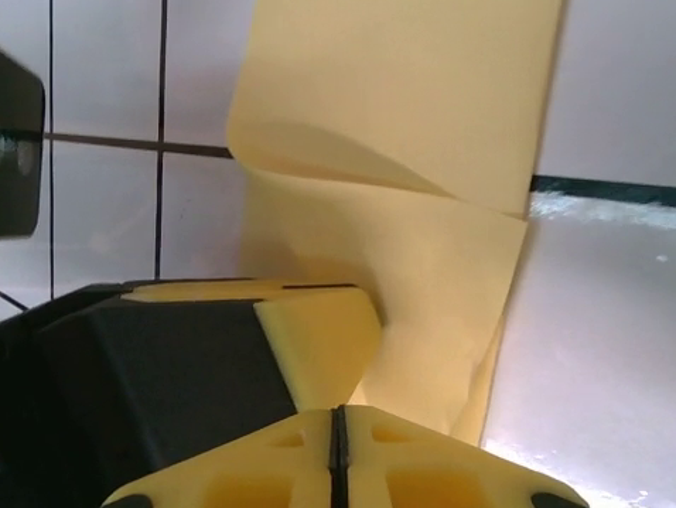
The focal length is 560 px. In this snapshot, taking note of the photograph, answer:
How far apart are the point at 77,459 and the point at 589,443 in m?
0.109

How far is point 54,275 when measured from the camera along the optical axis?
291 millimetres

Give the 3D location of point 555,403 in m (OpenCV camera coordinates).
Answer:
(0.048, 0.033, 0.126)

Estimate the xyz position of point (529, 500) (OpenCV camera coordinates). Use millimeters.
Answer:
(21, 27, 63)

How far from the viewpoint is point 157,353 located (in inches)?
4.65

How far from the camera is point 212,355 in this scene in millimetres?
120

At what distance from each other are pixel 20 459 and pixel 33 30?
25.6cm

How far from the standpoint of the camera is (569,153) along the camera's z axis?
0.119 meters

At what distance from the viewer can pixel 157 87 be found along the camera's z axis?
21.4 cm

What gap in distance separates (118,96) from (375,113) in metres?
0.136

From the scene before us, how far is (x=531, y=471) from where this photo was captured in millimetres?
69

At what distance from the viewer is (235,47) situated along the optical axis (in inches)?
7.19

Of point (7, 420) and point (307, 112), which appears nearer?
point (7, 420)

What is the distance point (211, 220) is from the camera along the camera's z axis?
200 millimetres

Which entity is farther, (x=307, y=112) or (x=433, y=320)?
(x=307, y=112)

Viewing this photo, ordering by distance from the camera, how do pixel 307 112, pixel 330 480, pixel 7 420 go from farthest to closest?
pixel 307 112, pixel 7 420, pixel 330 480

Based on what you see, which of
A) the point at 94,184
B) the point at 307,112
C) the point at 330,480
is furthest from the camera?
the point at 94,184

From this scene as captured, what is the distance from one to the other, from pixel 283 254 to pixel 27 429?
0.088 m

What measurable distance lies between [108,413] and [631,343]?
109 mm

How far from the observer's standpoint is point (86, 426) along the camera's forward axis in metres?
0.118

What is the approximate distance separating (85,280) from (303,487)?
9.21 inches

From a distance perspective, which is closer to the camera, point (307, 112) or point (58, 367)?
point (58, 367)

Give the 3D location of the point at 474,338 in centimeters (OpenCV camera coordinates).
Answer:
(3.3, 2.1, 13.7)
